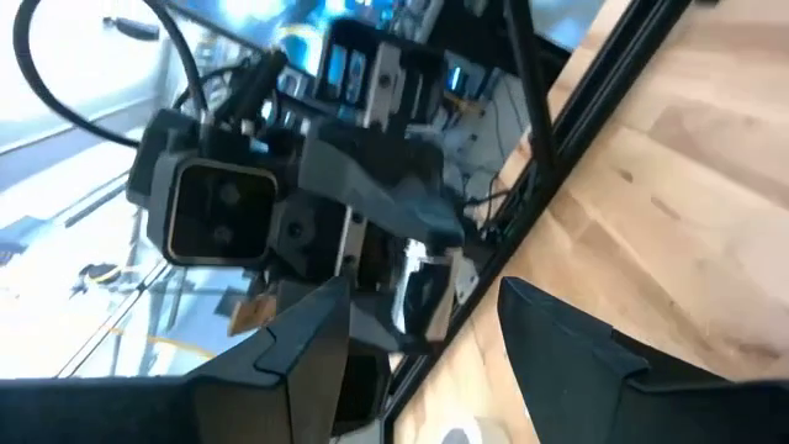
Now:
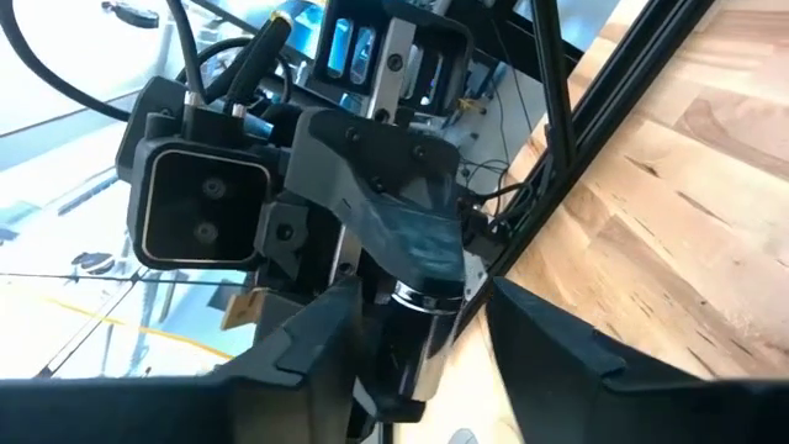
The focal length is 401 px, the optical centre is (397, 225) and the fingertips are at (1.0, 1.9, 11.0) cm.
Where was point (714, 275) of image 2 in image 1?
[681, 276]
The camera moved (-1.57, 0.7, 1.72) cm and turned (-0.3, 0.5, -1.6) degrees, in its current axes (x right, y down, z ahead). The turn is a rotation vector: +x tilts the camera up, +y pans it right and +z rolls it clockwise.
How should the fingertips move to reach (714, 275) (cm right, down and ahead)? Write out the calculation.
In image 1: (681, 276)
Lens distortion: small
Corrected for the turn = (681, 276) rotated by (0.3, -0.5, 1.6) degrees = (674, 281)
Disparity in x = 674 - 714 = -40 px
Pixels from centre = 674 - 397 = 277 px
Depth = (focal length * move right - pixels from centre * move ahead) / disparity = (401 * (-1.57) - 277 * 1.72) / (-40) = (-629.57 - 476.44) / (-40) = -1106.01 / (-40) = 27.7 cm
Right of the camera: about 22.2 cm
Down from the camera: about 3.5 cm
Offset = (right, down, depth) - fingertips = (22.2, 3.5, 27.7) - (1.0, 1.9, 11.0) = (21.2, 1.6, 16.7) cm
Between the fingers? no
